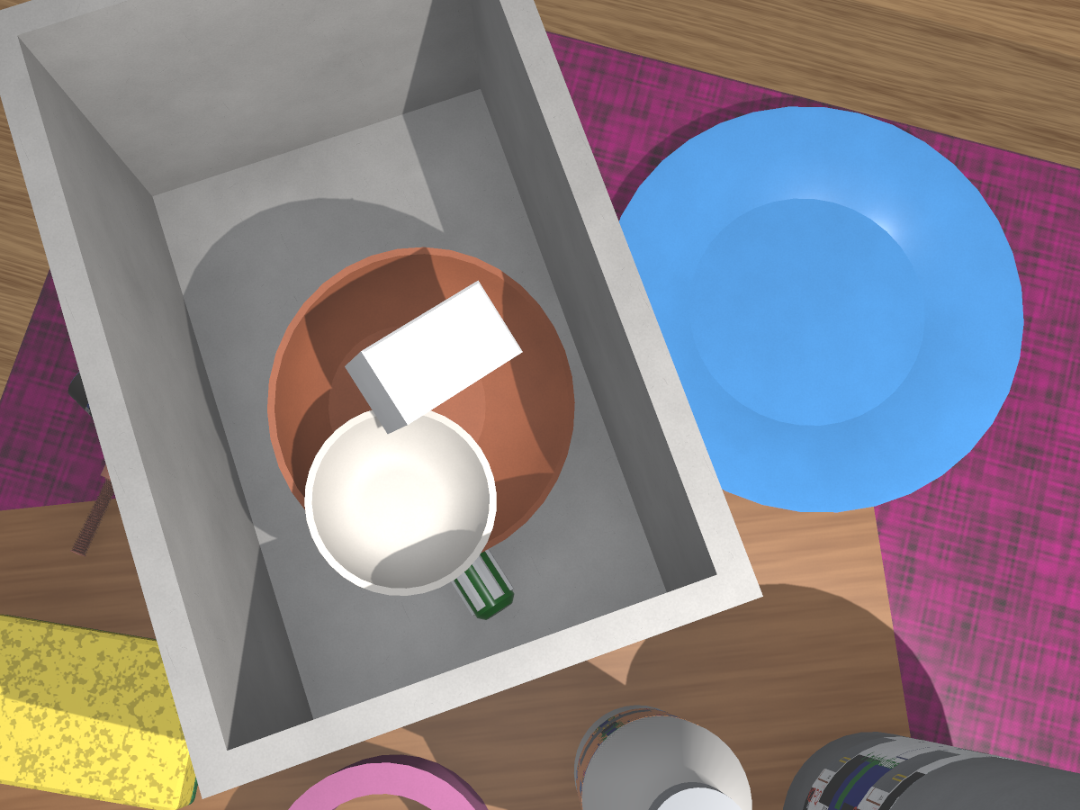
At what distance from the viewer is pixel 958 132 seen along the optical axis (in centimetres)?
136.4

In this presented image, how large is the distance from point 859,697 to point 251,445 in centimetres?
31.4

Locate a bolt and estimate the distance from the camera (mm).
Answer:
[94,516], 596 mm

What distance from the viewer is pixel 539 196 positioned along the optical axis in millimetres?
557

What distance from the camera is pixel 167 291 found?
0.590 meters

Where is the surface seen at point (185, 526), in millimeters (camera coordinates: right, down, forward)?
(-132, 46, 468)

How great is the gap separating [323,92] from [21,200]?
887mm

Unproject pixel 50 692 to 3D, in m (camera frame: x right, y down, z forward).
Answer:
(-0.218, 0.128, 0.559)

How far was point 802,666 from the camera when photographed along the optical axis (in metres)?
0.591

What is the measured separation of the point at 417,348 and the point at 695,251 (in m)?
0.194

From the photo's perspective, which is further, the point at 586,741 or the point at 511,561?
the point at 511,561

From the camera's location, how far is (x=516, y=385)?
58.8 cm

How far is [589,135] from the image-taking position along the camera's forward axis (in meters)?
0.644

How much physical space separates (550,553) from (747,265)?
0.571 ft

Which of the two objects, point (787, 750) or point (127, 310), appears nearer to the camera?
point (127, 310)

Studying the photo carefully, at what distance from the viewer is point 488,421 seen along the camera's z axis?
0.591 meters

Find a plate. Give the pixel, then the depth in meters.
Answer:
(827,304), 0.622 meters

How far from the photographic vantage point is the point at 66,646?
56.3 centimetres

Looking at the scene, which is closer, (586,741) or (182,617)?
(182,617)
